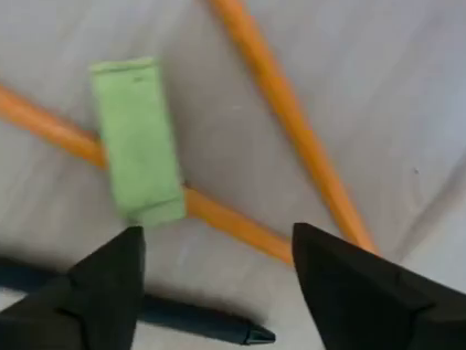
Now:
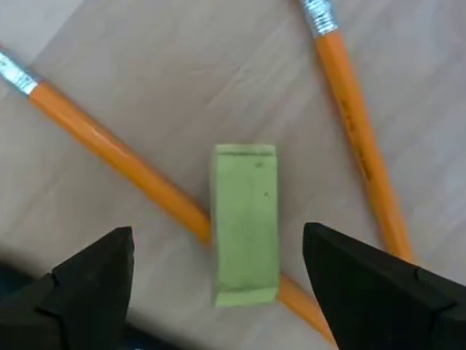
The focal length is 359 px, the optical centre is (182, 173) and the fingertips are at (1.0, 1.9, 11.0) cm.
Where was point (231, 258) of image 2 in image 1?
[128, 177]
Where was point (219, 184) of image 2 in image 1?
[102, 104]
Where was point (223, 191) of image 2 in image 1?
[108, 110]
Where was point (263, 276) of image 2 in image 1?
[166, 191]
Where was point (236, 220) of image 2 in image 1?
[128, 137]
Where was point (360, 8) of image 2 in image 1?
out of view
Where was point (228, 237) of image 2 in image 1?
[122, 156]
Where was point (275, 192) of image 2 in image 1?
[163, 104]
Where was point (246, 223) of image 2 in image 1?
[139, 138]
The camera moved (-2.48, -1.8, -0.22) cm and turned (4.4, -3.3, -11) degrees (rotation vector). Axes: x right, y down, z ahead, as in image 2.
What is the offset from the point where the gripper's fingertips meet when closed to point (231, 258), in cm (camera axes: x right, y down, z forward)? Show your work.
Match in image 1: (128, 177)
Lens distortion: small
With the camera's turn undone = (128, 177) rotated by (-4.4, 3.3, 11) degrees = (146, 196)
Shift in x = 146 - 231 = -85 px
Pixels from centre = 146 - 182 = -36 px
Depth = (focal length × move right - pixels from centre × move ahead) / shift = (359 × (-2.48) - (-36) × (-0.22)) / (-85) = (-890.32 - 7.92) / (-85) = -898.24 / (-85) = 10.6 cm
Right of the camera = (x - centre x) × depth / focal length = (231 - 182) × 10.6 / 359 = 1.4 cm
Down from the camera = (y - centre y) × depth / focal length = (258 - 173) × 10.6 / 359 = 2.5 cm
From the fingertips = (right, down, depth) - fingertips = (1.4, 2.5, 10.6) - (1.0, 1.9, 11.0) = (0.4, 0.6, -0.4) cm
If I closed now, would that point be between the fingertips? yes
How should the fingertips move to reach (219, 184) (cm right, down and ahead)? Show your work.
Match in image 1: (102, 104)
Lens distortion: small
With the camera's turn undone = (102, 104) rotated by (-4.4, 3.3, 11) degrees = (136, 121)
Shift in x = 136 - 219 = -83 px
Pixels from centre = 136 - 182 = -46 px
Depth = (focal length × move right - pixels from centre × move ahead) / shift = (359 × (-2.48) - (-46) × (-0.22)) / (-83) = (-890.32 - 10.12) / (-83) = -900.44 / (-83) = 10.8 cm
Right of the camera = (x - centre x) × depth / focal length = (219 - 182) × 10.8 / 359 = 1.1 cm
Down from the camera = (y - centre y) × depth / focal length = (184 - 173) × 10.8 / 359 = 0.3 cm
From the fingertips = (right, down, depth) - fingertips = (1.1, 0.3, 10.8) - (1.0, 1.9, 11.0) = (0.1, -1.6, -0.2) cm
If I closed now, would that point be between the fingertips? maybe
